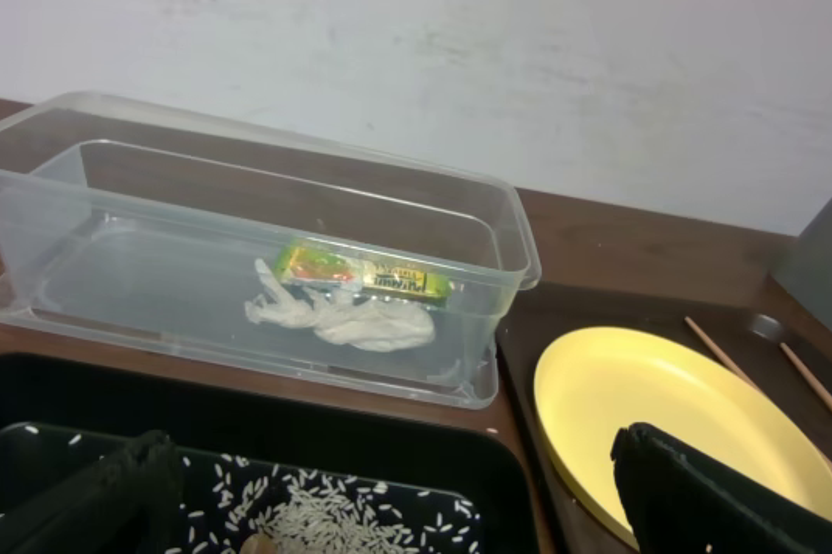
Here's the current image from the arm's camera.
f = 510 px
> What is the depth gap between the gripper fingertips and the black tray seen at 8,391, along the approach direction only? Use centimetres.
Approximately 11.7 cm.
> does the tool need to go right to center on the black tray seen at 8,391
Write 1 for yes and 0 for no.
0
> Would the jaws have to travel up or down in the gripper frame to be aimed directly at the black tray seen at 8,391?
Down.
